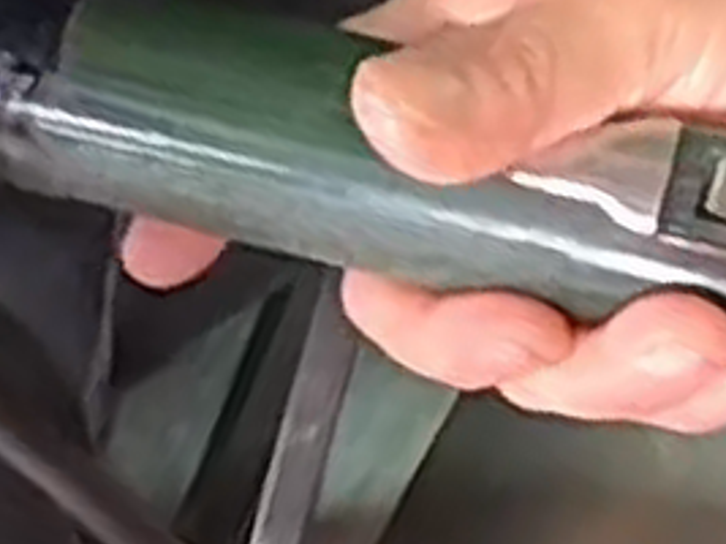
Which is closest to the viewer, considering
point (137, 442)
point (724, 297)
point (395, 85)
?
point (395, 85)

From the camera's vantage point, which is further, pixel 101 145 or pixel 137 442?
pixel 137 442

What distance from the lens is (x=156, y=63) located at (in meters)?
0.33

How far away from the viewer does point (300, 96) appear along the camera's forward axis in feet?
1.06

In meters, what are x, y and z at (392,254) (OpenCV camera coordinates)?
(0.005, -0.003, 0.317)

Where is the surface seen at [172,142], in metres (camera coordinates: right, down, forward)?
(-0.033, -0.022, 0.324)

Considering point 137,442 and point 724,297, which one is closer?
point 724,297

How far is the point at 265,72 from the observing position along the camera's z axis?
324 millimetres

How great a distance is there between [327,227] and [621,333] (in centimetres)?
5.5

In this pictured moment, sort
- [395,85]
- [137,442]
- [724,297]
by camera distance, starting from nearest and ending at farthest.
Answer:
[395,85] → [724,297] → [137,442]

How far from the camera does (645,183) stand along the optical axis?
29.7cm

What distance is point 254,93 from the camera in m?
0.32

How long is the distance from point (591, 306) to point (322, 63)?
6.3 cm

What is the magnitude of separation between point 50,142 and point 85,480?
25.2 centimetres

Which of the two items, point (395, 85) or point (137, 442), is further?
point (137, 442)

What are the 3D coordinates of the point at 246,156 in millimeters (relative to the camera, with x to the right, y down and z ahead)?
(-20, -20, 322)

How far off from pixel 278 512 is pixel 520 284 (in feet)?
1.01

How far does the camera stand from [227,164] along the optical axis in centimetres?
32.3

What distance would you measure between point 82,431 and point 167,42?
0.912 ft

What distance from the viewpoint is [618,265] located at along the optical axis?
306mm

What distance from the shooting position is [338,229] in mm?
319

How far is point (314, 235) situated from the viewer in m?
0.32
